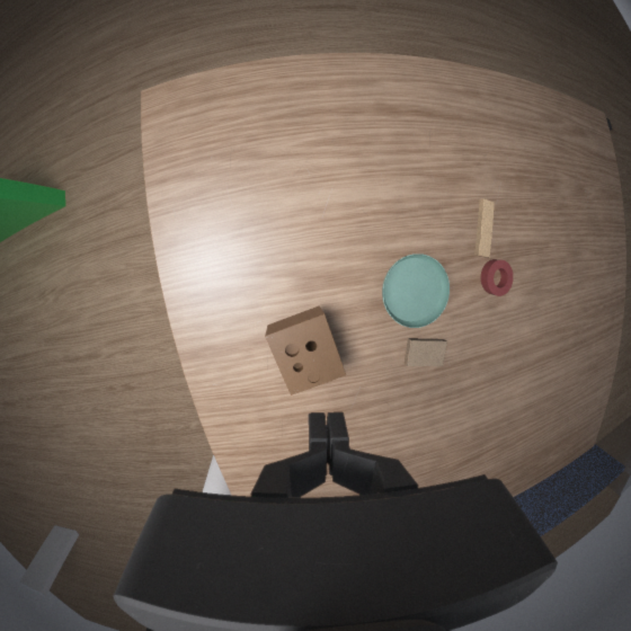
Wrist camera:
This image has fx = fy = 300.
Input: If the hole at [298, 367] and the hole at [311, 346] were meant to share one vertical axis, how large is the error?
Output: About 3 cm
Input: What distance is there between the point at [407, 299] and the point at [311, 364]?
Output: About 17 cm
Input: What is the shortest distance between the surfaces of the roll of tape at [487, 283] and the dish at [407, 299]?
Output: About 7 cm
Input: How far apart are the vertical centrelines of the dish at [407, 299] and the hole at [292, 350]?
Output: About 19 cm
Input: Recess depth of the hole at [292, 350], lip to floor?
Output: About 1 cm
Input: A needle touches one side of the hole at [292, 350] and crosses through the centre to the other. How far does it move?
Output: About 2 cm
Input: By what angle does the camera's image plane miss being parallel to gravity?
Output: About 76°
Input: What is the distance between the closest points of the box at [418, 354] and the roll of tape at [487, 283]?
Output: About 11 cm
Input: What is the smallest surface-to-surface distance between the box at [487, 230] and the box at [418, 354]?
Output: About 14 cm
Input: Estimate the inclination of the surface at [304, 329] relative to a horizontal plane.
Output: About 1°
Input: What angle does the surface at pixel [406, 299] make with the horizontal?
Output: About 0°
